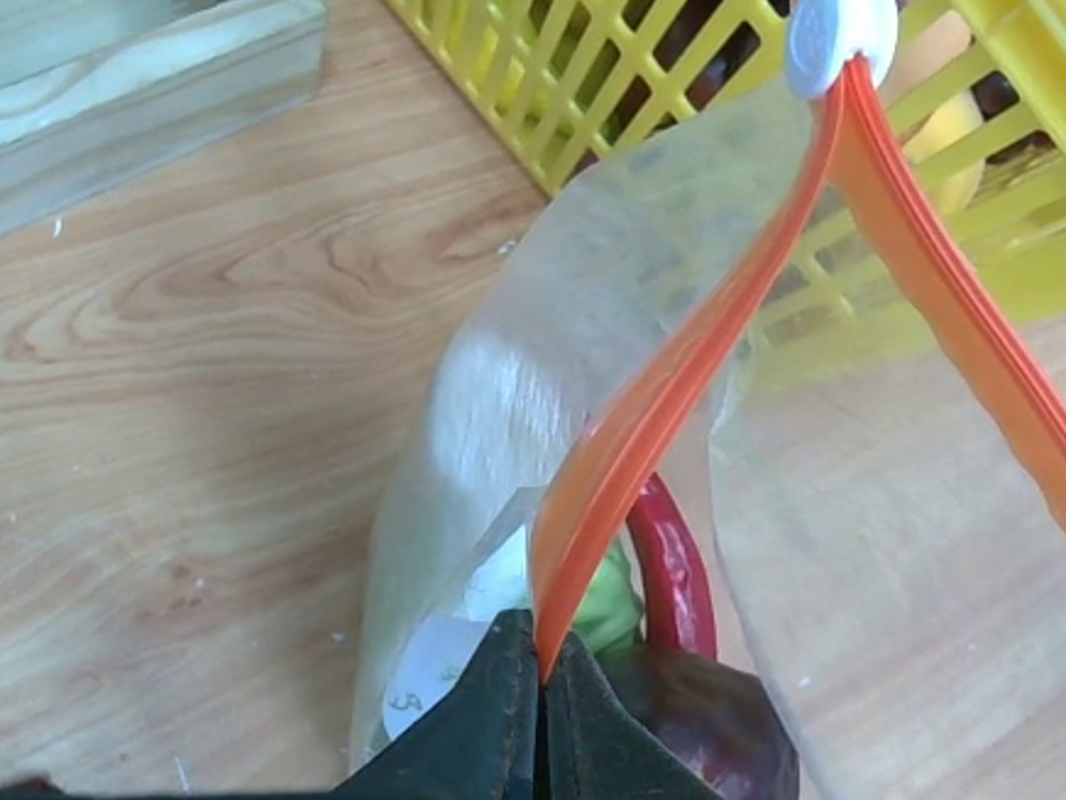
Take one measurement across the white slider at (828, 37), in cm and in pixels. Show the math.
Actual size: about 1.5 cm
Endpoints: (788, 34), (895, 42)
Size in pixels = sqrt((895 - 788)^2 + (42 - 34)^2) = 107 px
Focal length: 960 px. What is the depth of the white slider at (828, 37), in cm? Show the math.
Distance = focal length * actual size / size in pixels = 960 * 1.5 / 107 = 13.5 cm
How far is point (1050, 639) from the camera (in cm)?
44.9
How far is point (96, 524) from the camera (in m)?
0.325
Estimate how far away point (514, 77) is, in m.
0.348
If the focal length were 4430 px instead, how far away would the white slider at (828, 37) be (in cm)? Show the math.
Distance = focal length * actual size / size in pixels = 4430 * 1.5 / 107 = 62.1 cm
